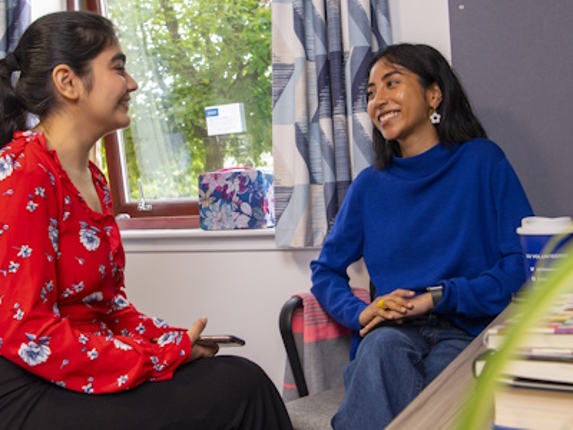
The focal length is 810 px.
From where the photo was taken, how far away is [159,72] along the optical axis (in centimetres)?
335

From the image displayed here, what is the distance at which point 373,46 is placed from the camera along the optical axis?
102 inches

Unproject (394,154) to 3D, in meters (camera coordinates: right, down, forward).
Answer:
(0.30, -0.17, 2.23)

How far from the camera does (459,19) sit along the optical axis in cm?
249

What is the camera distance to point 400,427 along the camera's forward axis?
795 mm

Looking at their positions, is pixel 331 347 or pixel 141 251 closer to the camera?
pixel 331 347

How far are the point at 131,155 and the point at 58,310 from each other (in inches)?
75.3

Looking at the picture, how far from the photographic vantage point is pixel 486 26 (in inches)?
96.9

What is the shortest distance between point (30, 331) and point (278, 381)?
1554 millimetres

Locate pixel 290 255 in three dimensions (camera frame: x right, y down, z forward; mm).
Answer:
(13, 144, 2836)

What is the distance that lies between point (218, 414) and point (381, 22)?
145cm

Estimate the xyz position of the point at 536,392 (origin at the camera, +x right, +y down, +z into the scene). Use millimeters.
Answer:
(208, 147, 668)

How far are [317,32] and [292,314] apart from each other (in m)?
0.98

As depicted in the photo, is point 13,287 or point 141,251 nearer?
point 13,287

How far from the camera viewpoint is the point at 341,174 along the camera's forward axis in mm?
2605

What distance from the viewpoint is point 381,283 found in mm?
2073

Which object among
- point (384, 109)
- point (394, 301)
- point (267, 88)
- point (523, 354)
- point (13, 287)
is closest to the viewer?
point (523, 354)

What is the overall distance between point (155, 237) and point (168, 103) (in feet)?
1.93

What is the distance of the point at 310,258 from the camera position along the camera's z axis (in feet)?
9.15

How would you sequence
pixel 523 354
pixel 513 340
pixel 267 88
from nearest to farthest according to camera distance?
pixel 513 340 < pixel 523 354 < pixel 267 88

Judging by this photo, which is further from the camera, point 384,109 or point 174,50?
point 174,50

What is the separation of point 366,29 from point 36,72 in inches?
42.8

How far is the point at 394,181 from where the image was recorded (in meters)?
2.13
